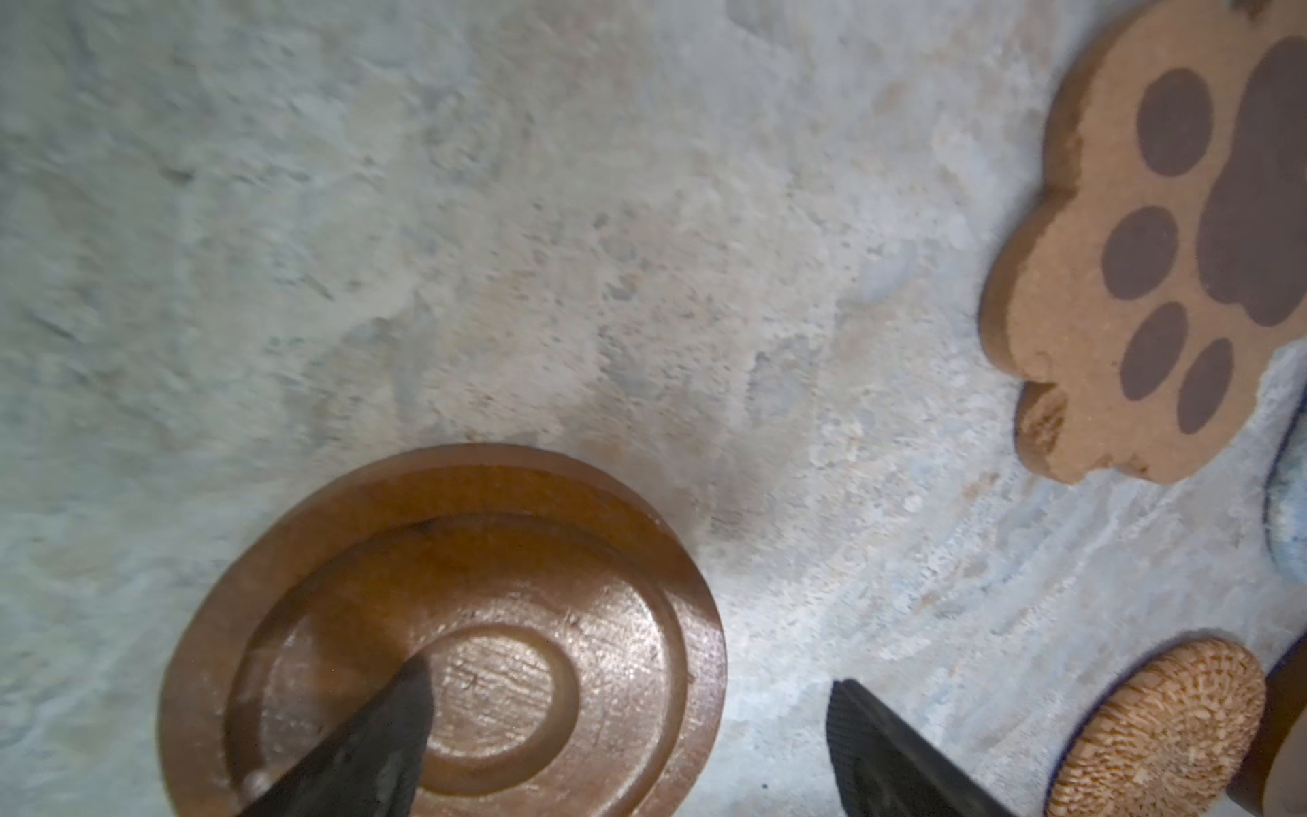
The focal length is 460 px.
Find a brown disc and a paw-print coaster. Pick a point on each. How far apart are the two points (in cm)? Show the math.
Brown disc: pixel (483, 557), depth ≈ 8.9 cm
Paw-print coaster: pixel (1141, 308), depth ≈ 11.5 cm
Difference in the image plane ≈ 16.5 cm
Depth difference = 11.5 - 8.9 = 2.6 cm
Distance = √(difference in the image plane² + depth difference²) = √(16.5² + 2.6²) = 16.7 cm
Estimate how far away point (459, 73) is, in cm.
7.6
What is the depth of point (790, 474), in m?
0.112
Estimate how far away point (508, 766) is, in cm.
10.0
